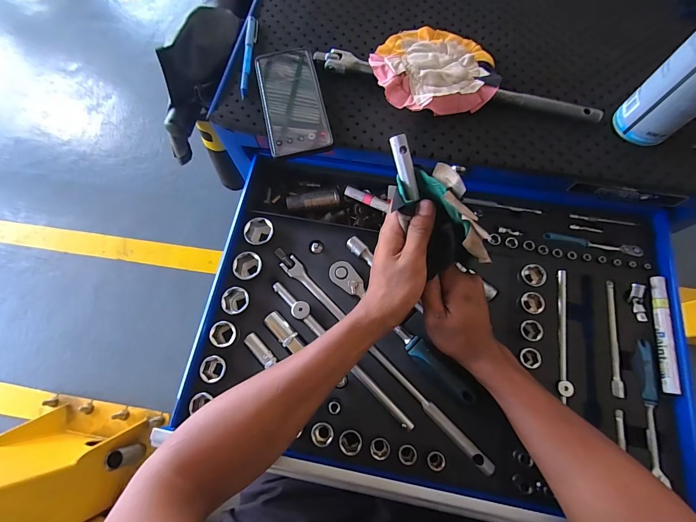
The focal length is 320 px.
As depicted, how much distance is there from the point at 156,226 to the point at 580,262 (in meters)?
1.60

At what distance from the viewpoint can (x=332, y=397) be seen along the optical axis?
383 millimetres

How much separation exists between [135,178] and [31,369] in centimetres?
88.0

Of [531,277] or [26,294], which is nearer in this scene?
[531,277]

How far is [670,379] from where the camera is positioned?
37.7 centimetres

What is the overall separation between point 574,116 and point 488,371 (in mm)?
315

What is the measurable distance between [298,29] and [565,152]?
393 mm

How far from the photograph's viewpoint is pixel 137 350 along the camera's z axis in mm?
1284

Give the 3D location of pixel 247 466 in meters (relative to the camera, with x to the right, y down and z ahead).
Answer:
(-0.094, 0.192, 0.302)

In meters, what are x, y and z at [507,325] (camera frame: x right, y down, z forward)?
(0.202, 0.082, 0.408)

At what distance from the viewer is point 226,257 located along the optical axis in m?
0.43

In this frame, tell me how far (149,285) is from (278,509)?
1203 mm

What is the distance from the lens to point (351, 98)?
0.42 metres

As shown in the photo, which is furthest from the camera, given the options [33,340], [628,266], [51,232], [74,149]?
[74,149]

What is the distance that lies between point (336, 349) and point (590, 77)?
46.2 centimetres

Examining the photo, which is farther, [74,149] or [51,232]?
[74,149]

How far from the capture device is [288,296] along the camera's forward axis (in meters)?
0.43

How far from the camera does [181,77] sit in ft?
1.46

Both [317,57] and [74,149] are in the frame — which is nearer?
[317,57]

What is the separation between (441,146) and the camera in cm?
39.4

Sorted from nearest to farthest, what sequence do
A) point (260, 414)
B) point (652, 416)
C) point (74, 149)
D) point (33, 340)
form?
point (260, 414)
point (652, 416)
point (33, 340)
point (74, 149)

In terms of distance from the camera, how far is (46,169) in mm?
1529

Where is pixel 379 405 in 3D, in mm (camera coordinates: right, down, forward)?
(38, 171, 382)
